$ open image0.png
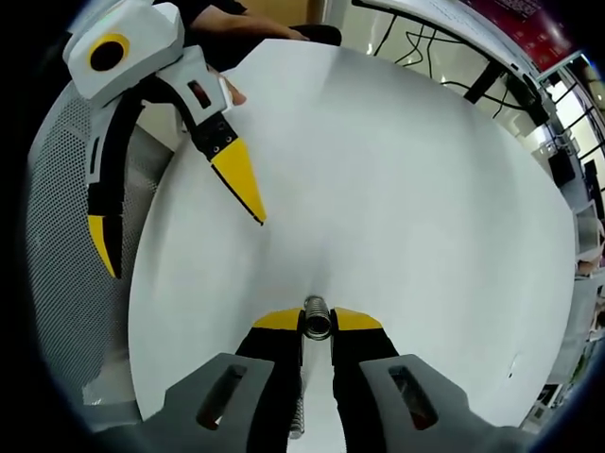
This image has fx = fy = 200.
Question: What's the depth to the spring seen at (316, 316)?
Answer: 0.104 m.

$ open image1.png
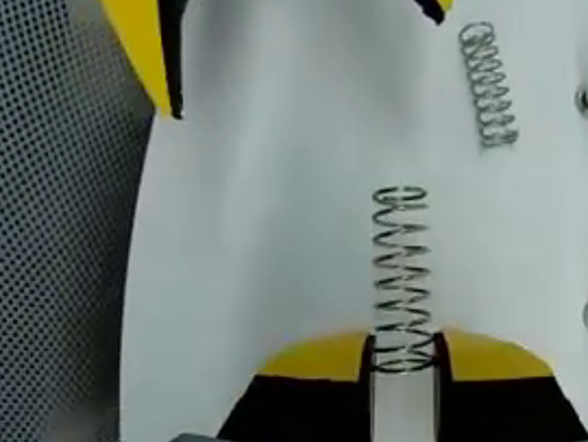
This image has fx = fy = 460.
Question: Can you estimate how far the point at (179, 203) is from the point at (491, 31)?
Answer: 0.155 m.

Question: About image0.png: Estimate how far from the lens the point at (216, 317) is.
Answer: 0.140 m.

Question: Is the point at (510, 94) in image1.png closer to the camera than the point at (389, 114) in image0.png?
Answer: Yes.

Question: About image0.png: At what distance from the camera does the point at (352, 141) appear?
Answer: 0.184 m.

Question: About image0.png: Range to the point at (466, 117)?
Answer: 0.215 m.

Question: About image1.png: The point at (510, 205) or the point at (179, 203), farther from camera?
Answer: The point at (179, 203).

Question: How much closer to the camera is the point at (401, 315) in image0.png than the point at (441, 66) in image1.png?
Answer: 0.032 m.

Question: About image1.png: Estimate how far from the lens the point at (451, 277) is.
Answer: 0.167 m.

